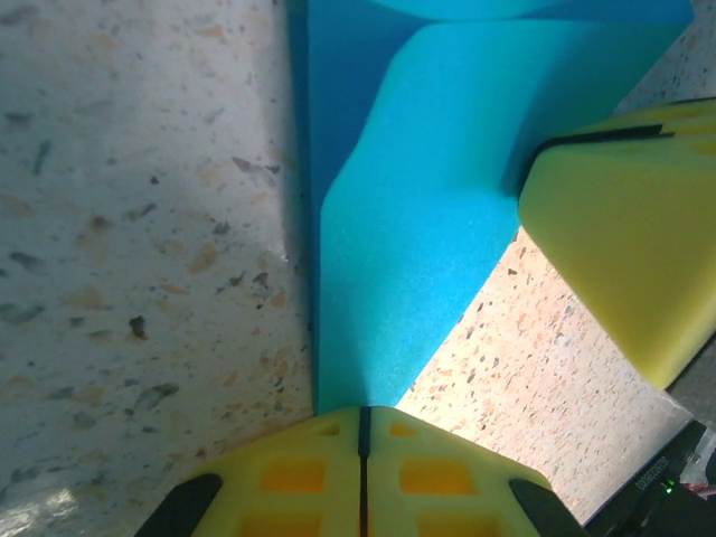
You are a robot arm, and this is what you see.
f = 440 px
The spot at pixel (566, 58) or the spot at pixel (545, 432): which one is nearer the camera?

The spot at pixel (566, 58)

